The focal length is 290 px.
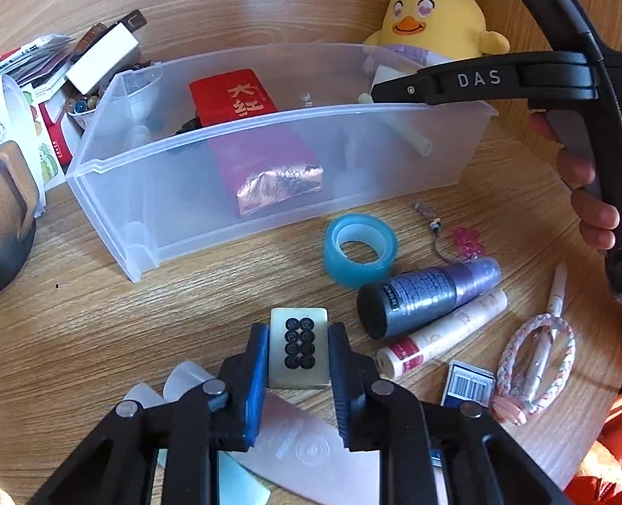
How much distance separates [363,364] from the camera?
8.8cm

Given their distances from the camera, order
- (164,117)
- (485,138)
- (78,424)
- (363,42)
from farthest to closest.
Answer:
(363,42), (485,138), (164,117), (78,424)

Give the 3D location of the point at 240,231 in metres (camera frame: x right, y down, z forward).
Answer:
(-0.039, -0.012, 0.160)

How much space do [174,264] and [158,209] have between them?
0.140 feet

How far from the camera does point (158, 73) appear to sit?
18.4cm

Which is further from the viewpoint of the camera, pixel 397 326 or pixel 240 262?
pixel 240 262

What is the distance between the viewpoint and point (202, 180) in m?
0.12

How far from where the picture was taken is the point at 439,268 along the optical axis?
0.437ft

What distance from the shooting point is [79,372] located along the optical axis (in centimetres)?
10.5

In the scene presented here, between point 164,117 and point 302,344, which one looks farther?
point 164,117

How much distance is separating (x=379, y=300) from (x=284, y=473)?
0.08m

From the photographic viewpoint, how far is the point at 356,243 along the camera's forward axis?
0.17 metres

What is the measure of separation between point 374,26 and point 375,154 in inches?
13.40

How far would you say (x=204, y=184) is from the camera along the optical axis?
0.401 ft

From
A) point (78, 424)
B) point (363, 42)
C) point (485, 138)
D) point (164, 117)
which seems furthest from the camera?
point (363, 42)

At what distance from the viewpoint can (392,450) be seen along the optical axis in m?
0.05

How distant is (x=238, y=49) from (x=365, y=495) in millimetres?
305

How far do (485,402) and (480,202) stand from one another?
16.0cm

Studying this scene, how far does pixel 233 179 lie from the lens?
12.8 centimetres

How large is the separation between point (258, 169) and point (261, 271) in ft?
0.18

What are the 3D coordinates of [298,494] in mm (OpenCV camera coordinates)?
(-4, 96, 86)

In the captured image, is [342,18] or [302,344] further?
[342,18]

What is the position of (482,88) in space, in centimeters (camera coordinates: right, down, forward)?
(7.2, -6.8, 9.2)
